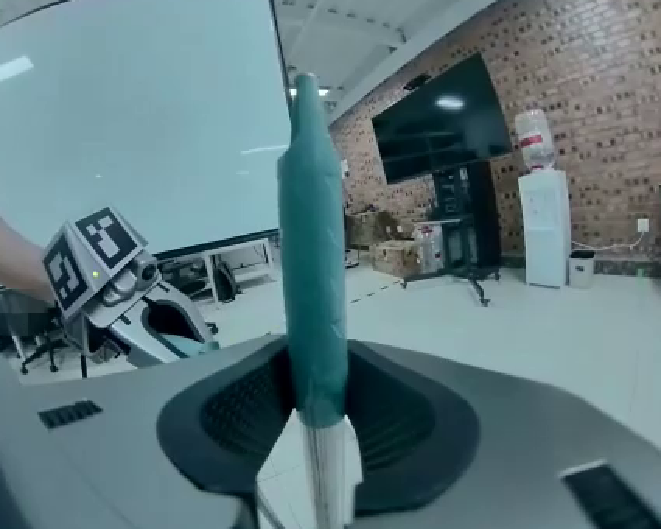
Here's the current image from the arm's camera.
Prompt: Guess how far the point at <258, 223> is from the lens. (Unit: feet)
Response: 1.9 ft.

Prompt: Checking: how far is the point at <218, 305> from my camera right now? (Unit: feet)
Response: 8.0 ft.

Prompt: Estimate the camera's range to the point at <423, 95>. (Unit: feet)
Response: 4.6 ft.

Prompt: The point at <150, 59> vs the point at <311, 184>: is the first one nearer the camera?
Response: No.

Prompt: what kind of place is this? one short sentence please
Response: it's an indoor room with a pale floor and a brick wall, like an office or lab.

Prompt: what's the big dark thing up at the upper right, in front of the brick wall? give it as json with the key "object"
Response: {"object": "flat-screen tv"}

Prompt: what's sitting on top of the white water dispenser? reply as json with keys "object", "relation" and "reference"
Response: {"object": "water jug", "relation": "on top of", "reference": "white water dispenser"}

